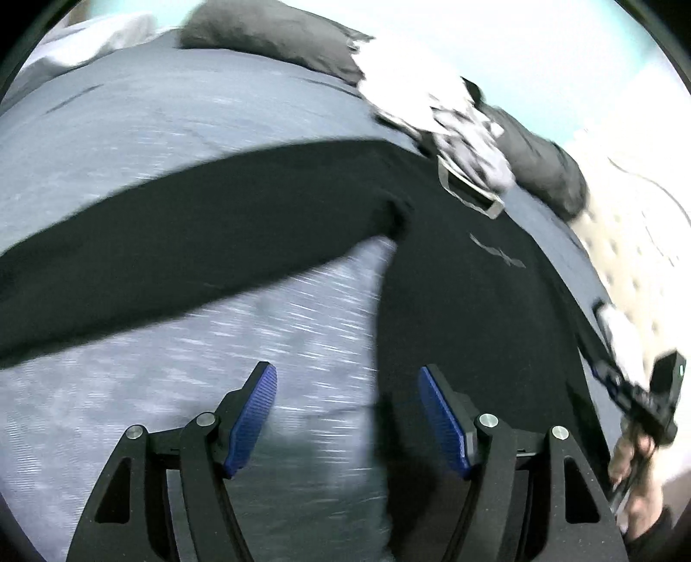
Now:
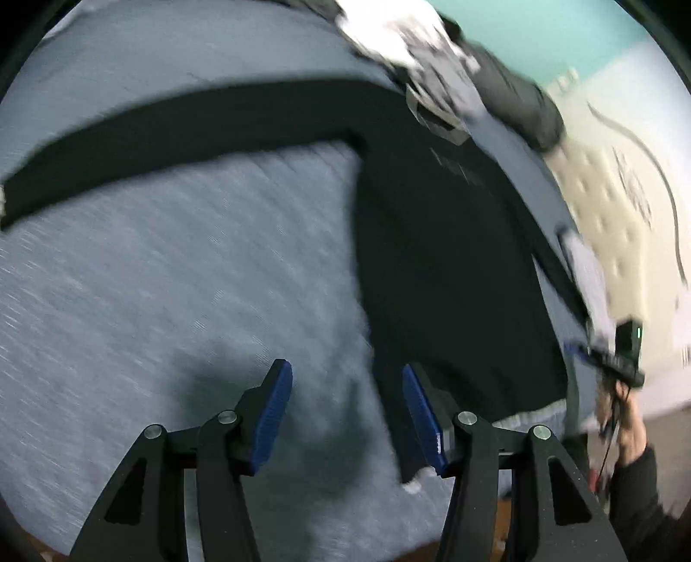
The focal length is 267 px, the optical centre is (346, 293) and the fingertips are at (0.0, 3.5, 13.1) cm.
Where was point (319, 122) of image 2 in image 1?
[342, 192]
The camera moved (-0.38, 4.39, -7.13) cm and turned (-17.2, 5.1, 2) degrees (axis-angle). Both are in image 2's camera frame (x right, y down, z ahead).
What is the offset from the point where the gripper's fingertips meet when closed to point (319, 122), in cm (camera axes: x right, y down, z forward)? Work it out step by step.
Match in image 1: (342, 192)
Lens distortion: too large to triangulate
Depth by eye ≈ 25.2 cm
Right of the camera ≈ -3.1 cm
Down from the camera ≈ -19.0 cm
From the fingertips = (right, down, depth) - fingertips = (-3.1, -19.0, 25.2) - (0.0, 3.5, 13.1) = (-3.1, -22.5, 12.1) cm
Would closing now pinch that exact spot? no
